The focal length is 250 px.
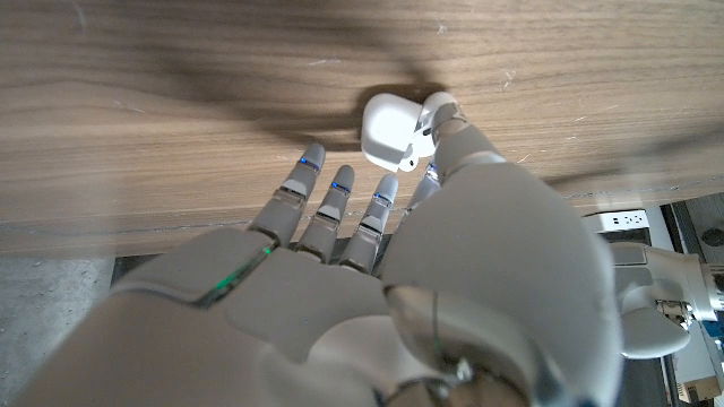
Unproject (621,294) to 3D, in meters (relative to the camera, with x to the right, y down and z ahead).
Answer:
(0.301, 0.090, 0.296)

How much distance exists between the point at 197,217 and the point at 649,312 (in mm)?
543

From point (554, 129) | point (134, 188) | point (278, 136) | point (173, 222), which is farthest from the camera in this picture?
point (173, 222)

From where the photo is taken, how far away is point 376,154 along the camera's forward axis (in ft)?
0.53

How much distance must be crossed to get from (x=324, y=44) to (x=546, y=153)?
0.24m

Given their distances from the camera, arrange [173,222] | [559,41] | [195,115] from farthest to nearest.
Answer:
[173,222], [195,115], [559,41]

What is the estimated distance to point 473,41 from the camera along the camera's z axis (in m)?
0.12

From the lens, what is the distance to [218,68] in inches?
4.60

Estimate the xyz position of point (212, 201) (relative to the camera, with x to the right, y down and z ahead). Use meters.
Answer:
(-0.176, -0.011, 0.286)

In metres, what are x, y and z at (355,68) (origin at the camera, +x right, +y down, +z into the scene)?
(-0.005, -0.066, 0.125)

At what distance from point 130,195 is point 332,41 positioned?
0.847 ft

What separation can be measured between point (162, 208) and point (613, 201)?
31.70 inches

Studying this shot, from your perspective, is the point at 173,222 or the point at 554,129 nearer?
the point at 554,129

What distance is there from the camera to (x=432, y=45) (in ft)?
0.38

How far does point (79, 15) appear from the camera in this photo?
90 mm

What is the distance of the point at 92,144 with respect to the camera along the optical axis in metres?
0.16

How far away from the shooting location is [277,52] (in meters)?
0.11

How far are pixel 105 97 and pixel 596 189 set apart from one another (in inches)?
23.50

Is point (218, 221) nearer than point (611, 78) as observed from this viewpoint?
No

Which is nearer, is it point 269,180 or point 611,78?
point 611,78

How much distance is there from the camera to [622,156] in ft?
0.92

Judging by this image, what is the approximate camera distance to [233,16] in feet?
0.31

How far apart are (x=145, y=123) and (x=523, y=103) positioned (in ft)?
0.77
